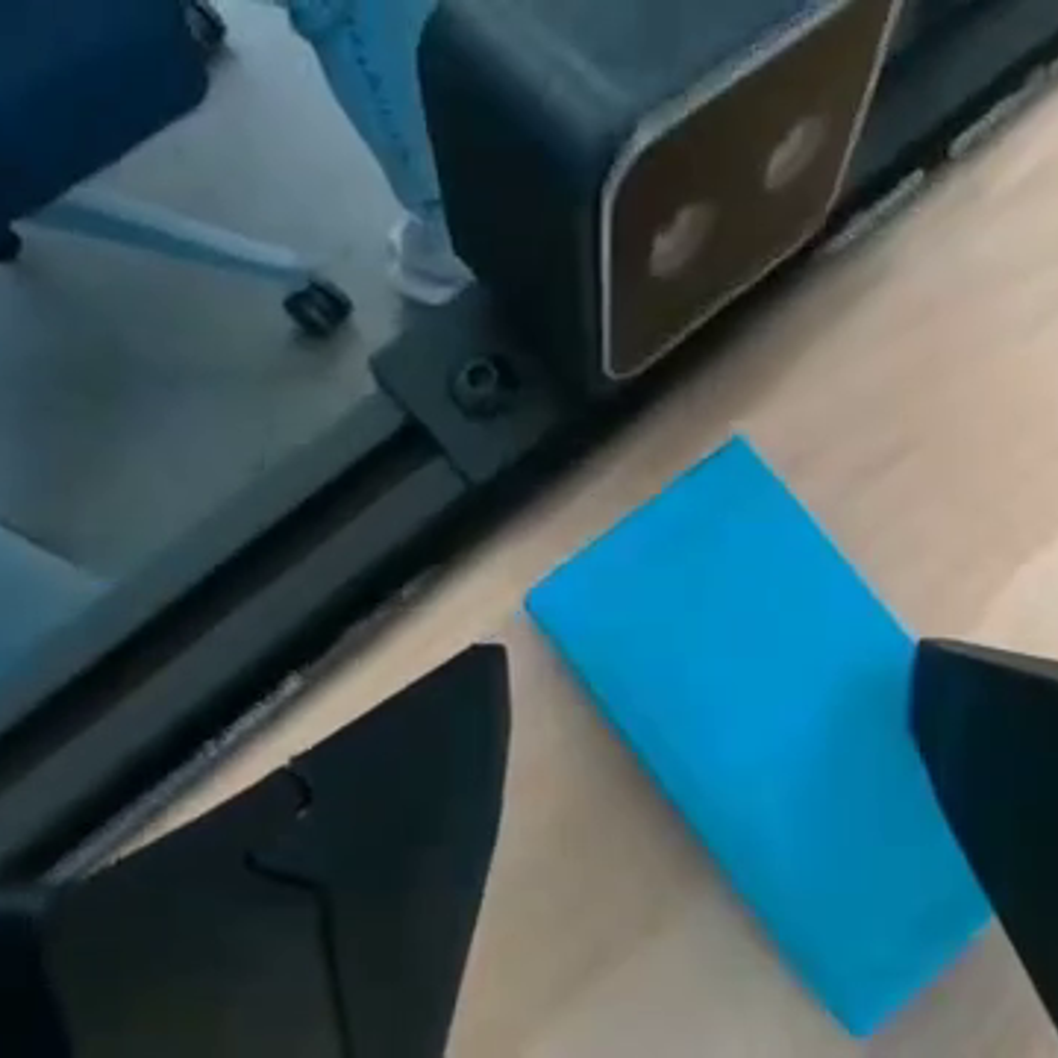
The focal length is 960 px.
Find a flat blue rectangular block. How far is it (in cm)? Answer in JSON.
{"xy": [771, 721], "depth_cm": 12.5}
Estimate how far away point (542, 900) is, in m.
0.12
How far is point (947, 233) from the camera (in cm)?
15.1
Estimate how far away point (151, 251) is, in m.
0.88
